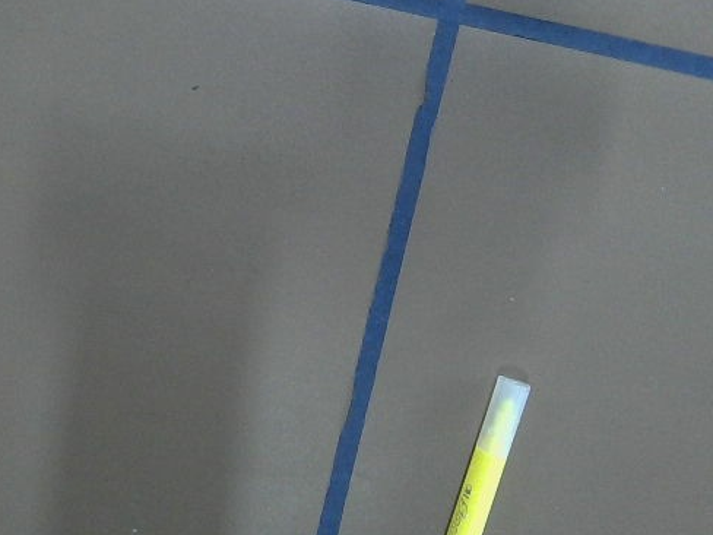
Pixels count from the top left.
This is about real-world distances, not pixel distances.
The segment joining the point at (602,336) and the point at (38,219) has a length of 0.275m.
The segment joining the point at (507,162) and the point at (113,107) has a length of 0.188m.
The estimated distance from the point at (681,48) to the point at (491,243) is 0.124m.
